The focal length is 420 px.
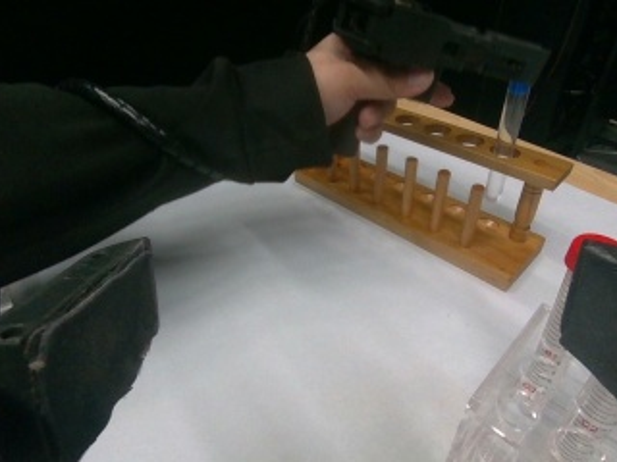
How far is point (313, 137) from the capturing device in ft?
0.91

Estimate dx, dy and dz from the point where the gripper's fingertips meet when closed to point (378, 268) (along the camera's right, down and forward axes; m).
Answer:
(0.048, 0.023, 0.235)

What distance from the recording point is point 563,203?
0.41m

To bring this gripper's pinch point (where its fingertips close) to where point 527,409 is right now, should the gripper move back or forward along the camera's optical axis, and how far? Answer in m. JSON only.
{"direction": "forward", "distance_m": 0.063}

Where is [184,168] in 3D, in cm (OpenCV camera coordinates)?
(-8.0, -4.0, 27.0)

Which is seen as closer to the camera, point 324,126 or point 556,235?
point 324,126

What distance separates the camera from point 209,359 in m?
0.28

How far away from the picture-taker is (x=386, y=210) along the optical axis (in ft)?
1.26

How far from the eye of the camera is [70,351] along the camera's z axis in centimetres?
6.1

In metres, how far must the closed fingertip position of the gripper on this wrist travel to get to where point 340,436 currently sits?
0.17

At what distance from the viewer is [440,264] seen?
13.66 inches

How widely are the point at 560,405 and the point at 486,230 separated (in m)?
0.20

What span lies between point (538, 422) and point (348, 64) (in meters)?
0.22

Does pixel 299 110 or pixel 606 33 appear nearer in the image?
pixel 299 110

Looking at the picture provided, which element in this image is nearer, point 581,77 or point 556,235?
point 556,235

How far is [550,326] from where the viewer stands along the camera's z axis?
0.637 ft

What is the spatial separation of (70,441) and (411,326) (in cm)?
26.2

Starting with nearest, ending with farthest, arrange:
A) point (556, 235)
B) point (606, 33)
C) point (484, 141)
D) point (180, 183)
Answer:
point (180, 183) → point (484, 141) → point (556, 235) → point (606, 33)

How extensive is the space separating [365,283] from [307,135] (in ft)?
0.42

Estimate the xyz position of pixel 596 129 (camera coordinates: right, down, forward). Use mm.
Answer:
(1157, -406, 1650)

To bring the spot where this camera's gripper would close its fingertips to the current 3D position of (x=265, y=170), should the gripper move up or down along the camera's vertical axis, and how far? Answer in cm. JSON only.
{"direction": "up", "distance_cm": 5.0}

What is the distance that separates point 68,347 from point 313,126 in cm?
23.3

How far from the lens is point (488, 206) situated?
413 mm

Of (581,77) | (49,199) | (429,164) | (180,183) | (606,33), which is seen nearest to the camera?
(49,199)

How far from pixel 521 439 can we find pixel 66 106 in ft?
0.95

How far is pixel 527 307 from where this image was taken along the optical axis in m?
0.31

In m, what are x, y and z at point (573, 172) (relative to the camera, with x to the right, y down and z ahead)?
(0.320, -0.071, 0.496)
